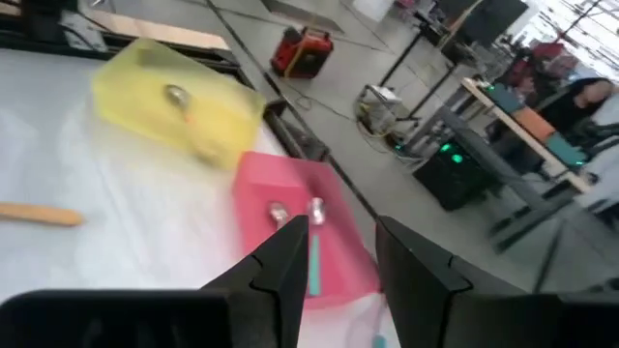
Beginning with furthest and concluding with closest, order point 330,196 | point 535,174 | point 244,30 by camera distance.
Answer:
1. point 244,30
2. point 535,174
3. point 330,196

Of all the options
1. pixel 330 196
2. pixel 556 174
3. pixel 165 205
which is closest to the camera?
pixel 165 205

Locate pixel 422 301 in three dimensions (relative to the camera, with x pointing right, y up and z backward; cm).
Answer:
(2.5, -2.9, -7.1)

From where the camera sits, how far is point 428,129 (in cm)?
280.7

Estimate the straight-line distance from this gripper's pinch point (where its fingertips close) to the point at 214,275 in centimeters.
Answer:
37.3

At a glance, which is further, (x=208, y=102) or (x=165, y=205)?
(x=208, y=102)

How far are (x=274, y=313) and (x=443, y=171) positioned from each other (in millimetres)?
2727

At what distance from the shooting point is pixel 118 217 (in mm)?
410

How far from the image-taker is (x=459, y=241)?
238.9cm

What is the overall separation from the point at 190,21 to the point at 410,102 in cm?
218.7

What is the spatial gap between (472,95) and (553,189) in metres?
0.984

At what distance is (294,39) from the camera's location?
2524 millimetres

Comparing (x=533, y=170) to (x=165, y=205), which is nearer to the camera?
(x=165, y=205)

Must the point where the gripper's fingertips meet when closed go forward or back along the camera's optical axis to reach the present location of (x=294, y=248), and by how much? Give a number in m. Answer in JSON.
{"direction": "back", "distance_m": 0.031}

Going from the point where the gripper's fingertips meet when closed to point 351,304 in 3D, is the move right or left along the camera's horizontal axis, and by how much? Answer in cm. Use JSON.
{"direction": "right", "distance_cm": 5.3}

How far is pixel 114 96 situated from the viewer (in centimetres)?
46.2

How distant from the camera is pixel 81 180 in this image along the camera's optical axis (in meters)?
0.415

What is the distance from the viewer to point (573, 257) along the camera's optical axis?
10.922 feet

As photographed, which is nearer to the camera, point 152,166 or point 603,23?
point 152,166

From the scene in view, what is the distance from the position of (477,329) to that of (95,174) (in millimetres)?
505

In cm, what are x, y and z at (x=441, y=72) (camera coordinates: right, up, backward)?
(123.9, 99.7, -302.3)

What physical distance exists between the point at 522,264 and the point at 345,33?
3.564 m

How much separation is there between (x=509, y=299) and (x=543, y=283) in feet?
10.922

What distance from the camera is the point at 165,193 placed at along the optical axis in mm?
470

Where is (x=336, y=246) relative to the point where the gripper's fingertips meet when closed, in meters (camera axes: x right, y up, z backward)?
(0.030, -0.108, -0.454)

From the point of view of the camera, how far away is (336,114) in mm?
2757

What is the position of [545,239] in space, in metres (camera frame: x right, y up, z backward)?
(2.447, -0.672, -3.281)
